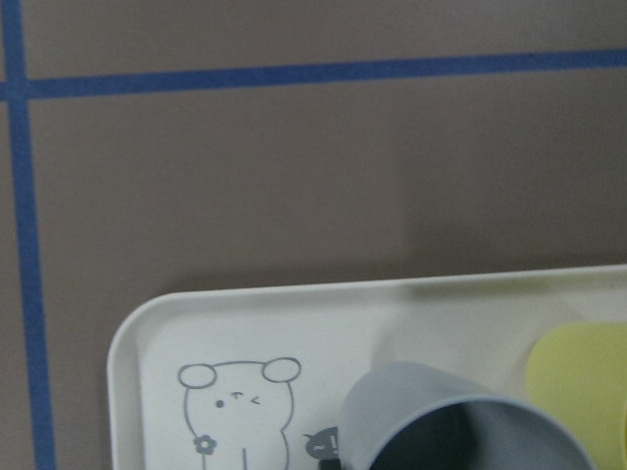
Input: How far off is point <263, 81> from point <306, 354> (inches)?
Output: About 5.8 in, straight-line.
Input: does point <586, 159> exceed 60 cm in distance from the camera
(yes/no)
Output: no
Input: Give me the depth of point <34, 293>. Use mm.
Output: I'd estimate 235 mm.
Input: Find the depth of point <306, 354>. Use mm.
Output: Estimated at 241 mm.
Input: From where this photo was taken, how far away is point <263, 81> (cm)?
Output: It's about 25.2 cm away.
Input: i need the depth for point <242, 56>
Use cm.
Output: 25.2 cm.
